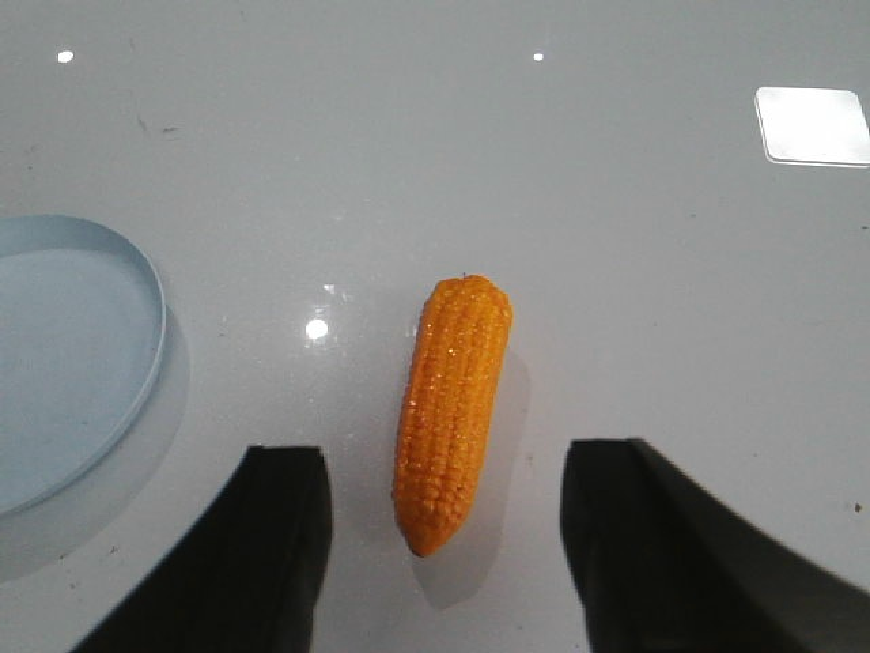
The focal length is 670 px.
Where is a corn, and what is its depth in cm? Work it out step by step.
Position in the image: (466, 316)
Edge pixels: (418, 555), (474, 276)
Span in pixels = sqrt((474 - 418)^2 + (555 - 276)^2) = 285 px
Real span ≈ 13.5 cm
Distance from the camera = focal length * real span / span in pixels = 670 * 13.5 / 285 = 31.7 cm
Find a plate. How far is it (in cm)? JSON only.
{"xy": [83, 306], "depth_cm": 38.6}
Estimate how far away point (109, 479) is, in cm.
33.1
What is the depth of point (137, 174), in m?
0.441
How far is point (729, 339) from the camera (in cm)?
36.0
